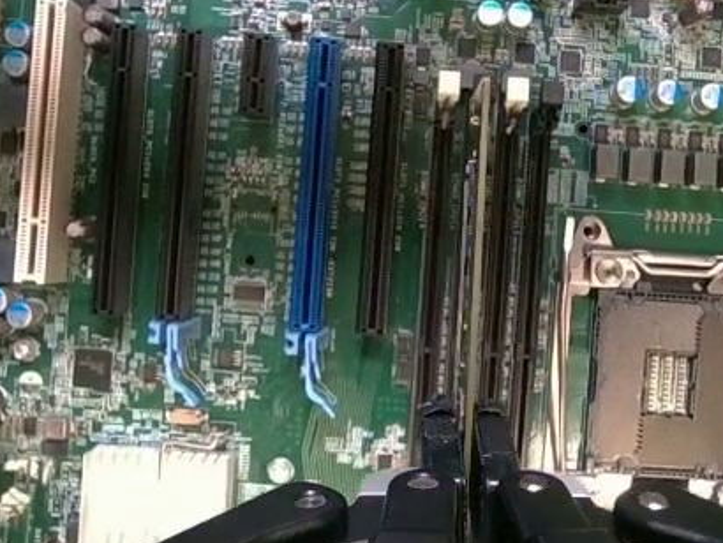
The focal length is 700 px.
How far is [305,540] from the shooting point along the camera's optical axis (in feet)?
0.325

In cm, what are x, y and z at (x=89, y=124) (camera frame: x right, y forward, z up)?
(-8.6, 22.2, 4.7)

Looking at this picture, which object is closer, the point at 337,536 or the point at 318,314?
the point at 337,536

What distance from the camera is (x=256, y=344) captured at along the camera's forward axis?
0.734 feet

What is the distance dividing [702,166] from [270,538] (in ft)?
0.582

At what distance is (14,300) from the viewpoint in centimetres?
22.1

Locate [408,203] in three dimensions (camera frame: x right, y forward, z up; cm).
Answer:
(1.5, 22.0, 2.2)

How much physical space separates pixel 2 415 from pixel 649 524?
0.201 metres

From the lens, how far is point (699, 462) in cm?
21.7

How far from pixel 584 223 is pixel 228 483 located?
138 millimetres

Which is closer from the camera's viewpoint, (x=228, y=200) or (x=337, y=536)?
(x=337, y=536)

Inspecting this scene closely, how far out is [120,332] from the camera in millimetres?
225

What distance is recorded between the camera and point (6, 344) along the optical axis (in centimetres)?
22.6

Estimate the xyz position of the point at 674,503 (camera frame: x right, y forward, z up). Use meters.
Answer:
(0.047, 0.103, -0.035)

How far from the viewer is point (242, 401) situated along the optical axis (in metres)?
0.225

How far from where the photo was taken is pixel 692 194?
21.6 centimetres

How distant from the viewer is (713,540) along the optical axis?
0.303ft

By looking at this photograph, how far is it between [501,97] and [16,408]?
18.1cm

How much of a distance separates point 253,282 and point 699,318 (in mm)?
142

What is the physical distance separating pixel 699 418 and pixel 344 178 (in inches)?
5.37
